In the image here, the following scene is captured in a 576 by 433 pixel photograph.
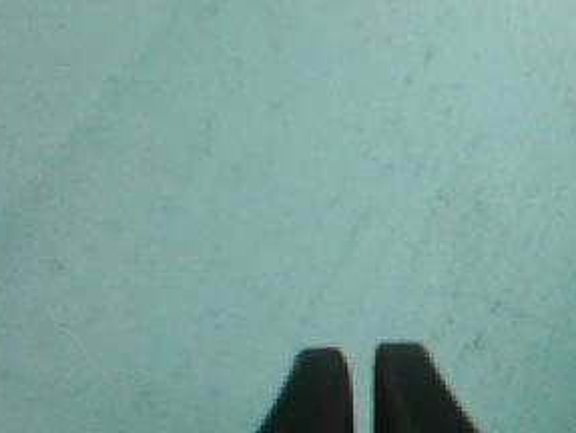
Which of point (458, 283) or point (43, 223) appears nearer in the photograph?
point (43, 223)

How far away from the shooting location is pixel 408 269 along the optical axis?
0.243 metres

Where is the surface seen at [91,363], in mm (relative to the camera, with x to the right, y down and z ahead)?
(-35, 26, 182)

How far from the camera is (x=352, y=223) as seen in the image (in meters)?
0.229

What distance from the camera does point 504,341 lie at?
0.272 meters

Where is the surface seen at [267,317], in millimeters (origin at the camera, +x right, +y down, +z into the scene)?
(-4, 21, 211)

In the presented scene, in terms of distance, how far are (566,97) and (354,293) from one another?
0.356ft

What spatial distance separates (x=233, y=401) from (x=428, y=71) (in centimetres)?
9.7

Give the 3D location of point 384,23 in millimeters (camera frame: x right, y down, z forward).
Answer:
(23, -47, 236)

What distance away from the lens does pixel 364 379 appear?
0.765 ft

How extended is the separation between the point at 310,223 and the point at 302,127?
0.070ft

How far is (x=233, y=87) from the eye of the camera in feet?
0.667

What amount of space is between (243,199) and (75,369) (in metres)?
0.049

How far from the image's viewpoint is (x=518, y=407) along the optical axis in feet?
0.909

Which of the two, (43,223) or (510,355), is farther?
(510,355)

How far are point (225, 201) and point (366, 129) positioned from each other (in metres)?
0.046

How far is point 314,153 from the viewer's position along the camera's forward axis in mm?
220

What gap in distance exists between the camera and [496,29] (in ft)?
0.880

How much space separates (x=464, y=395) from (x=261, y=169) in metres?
0.092

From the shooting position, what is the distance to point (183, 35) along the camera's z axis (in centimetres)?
19.4
